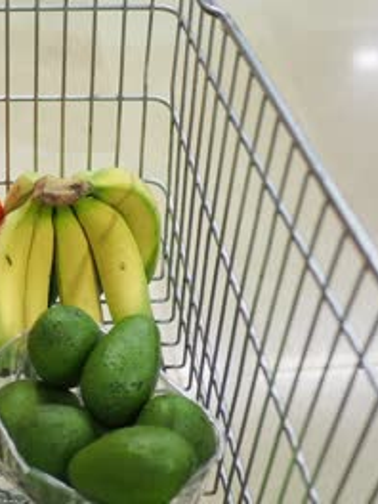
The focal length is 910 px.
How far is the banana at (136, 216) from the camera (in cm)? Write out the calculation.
Endpoints: (81, 173), (154, 274)
Physical size ≈ 12.7 cm
Size in pixels = sqrt((154 - 81)^2 + (274 - 173)^2) = 125 px
Distance from the camera = focal length * physical size / size in pixels = 910 * 12.7 / 125 = 92.5 cm
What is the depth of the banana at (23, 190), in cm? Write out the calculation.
Endpoints: (32, 172), (6, 213)
Physical size ≈ 5.1 cm
Size in pixels = sqrt((32 - 6)^2 + (213 - 172)^2) = 49 px
Distance from the camera = focal length * physical size / size in pixels = 910 * 5.1 / 49 = 94.7 cm
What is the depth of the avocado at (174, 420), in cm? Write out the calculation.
Endpoints: (145, 404), (215, 451)
Physical size ≈ 6.6 cm
Size in pixels = sqrt((215 - 145)^2 + (451 - 404)^2) = 84 px
Distance from the camera = focal length * physical size / size in pixels = 910 * 6.6 / 84 = 71.5 cm
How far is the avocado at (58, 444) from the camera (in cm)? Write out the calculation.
Endpoints: (76, 406), (33, 467)
Physical size ≈ 5.8 cm
Size in pixels = sqrt((76 - 33)^2 + (467 - 406)^2) = 75 px
Distance from the camera = focal length * physical size / size in pixels = 910 * 5.8 / 75 = 70.4 cm
